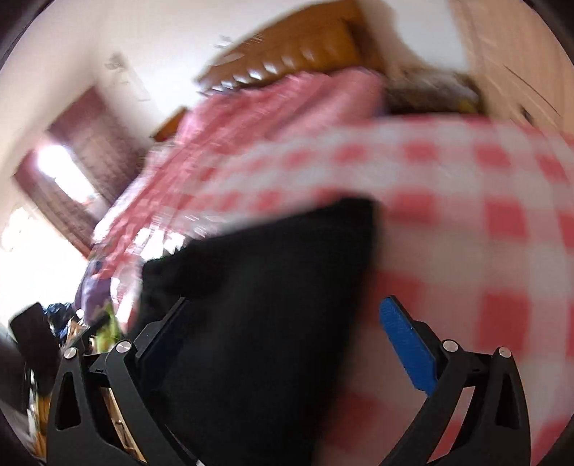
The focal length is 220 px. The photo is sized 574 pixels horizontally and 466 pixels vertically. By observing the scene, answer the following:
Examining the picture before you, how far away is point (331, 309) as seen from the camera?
6.14 inches

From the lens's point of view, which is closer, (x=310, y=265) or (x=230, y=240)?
(x=310, y=265)

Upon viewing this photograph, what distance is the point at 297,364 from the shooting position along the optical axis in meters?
0.135

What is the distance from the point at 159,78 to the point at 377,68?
2.634 meters

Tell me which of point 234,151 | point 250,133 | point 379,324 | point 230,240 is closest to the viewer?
point 379,324

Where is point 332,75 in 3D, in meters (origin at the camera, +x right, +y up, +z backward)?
(0.302, 1.063, -1.206)

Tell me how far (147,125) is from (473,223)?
13.686ft

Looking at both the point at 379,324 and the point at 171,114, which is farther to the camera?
the point at 171,114

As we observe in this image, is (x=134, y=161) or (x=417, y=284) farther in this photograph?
(x=134, y=161)

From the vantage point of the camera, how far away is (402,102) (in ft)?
3.271

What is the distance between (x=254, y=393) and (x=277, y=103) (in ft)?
3.871

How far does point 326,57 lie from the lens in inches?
45.61

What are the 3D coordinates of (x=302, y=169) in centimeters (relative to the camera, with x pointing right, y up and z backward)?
(2.8, 11.4, -38.8)

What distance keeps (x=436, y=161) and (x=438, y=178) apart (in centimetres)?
3.7

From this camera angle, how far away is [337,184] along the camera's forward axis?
0.316 m

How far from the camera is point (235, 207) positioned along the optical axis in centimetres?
42.4

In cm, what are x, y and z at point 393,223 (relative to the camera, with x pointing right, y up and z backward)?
(11.8, 1.1, -22.8)

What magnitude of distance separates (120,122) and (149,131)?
2.848 feet

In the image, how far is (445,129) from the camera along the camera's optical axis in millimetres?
271

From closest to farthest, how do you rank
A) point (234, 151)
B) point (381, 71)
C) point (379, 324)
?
point (379, 324)
point (234, 151)
point (381, 71)

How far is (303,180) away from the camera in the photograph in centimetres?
36.5

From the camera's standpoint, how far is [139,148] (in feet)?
11.089

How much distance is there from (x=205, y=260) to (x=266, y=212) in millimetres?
148
